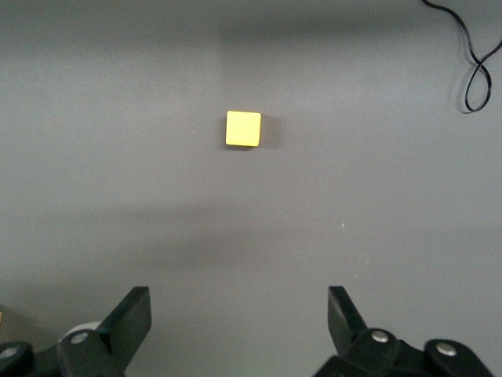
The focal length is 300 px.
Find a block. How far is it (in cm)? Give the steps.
Position in the image: (243, 125)
Edges: (242, 145), (244, 111)
Size in the image = √((244 - 242)² + (145 - 111)²) = 34 px
Real size ≈ 5.0 cm
Distance = focal length · real size / size in the image = 300 · 5.0 / 34 = 44.1 cm
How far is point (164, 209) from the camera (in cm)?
54.8
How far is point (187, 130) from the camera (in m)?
0.515
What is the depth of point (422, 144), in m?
0.500
